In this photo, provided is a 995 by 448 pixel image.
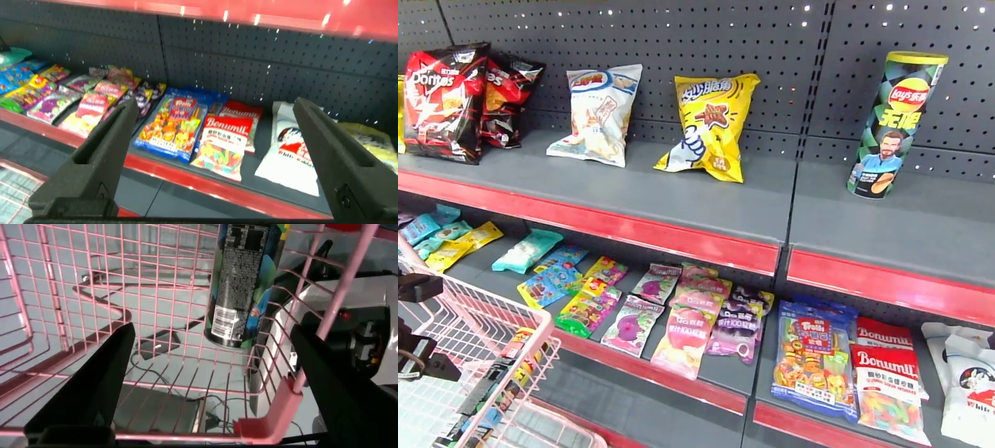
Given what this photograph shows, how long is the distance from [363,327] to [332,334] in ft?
0.495

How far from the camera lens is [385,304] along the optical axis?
0.636 metres

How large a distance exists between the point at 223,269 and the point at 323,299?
0.570 meters

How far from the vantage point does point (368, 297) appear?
62.7 centimetres

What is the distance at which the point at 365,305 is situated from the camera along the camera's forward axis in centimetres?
64.1

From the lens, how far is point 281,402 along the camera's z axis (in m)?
0.205

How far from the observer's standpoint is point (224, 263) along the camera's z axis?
7.91 inches

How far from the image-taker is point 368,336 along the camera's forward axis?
2.481 ft

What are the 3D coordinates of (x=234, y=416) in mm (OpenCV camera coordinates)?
(213, 457, 1213)

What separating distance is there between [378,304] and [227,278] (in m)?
0.692

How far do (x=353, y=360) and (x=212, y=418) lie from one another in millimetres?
783

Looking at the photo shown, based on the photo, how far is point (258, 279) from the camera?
201 mm

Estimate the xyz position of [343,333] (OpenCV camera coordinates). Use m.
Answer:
(0.503, -0.019, 0.703)

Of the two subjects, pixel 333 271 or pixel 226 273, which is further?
pixel 333 271

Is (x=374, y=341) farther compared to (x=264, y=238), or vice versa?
(x=374, y=341)

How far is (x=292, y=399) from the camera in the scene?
0.192 metres

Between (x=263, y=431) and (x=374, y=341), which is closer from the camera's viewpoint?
(x=263, y=431)

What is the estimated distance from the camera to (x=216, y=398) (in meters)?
1.152

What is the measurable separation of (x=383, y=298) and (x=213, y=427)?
1037mm

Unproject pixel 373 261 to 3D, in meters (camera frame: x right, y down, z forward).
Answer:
(0.596, -0.266, 0.691)

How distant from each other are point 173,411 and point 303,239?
1.057 meters
